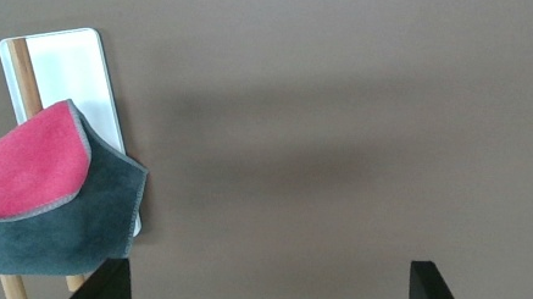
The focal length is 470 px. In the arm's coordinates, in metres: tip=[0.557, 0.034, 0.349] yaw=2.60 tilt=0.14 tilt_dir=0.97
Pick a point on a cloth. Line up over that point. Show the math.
Cloth: pixel (32, 201)
Going straight down, the gripper lands at: (295, 74)
Offset right in the image ~ -0.227 m
Offset up in the image ~ -0.082 m
Image right, in the arm's axes = (cos(yaw), sin(yaw)) = (cos(2.60), sin(2.60)) = (-0.857, 0.516)
Image up, in the arm's axes = (-sin(yaw), cos(yaw)) = (-0.516, -0.857)
Move = offset right * image right + offset up * image up = -0.227 * (-0.857, 0.516) + (-0.082) * (-0.516, -0.857) = (0.237, -0.047) m
New position = tip + move = (0.557, 0.034) + (0.237, -0.047) = (0.794, -0.013) m
Length of the move = sqrt(0.237**2 + (-0.047)**2) = 0.242 m
Lined up already (within 0.02 m)? 0.242 >= 0.02, so no
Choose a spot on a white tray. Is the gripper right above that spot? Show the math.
White tray: pixel (61, 67)
Going straight down, the gripper lands at: (295, 74)
Offset right in the image ~ -0.251 m
Offset up in the image ~ 0.015 m
Image right, in the arm's axes = (cos(yaw), sin(yaw)) = (cos(2.60), sin(2.60)) = (-0.857, 0.516)
Image up, in the arm's axes = (-sin(yaw), cos(yaw)) = (-0.516, -0.857)
Move = offset right * image right + offset up * image up = -0.251 * (-0.857, 0.516) + 0.015 * (-0.516, -0.857) = (0.207, -0.142) m
New position = tip + move = (0.557, 0.034) + (0.207, -0.142) = (0.764, -0.108) m
Length of the move = sqrt(0.207**2 + (-0.142)**2) = 0.251 m
Lined up (within 0.02 m)? 0.251 >= 0.02, so no
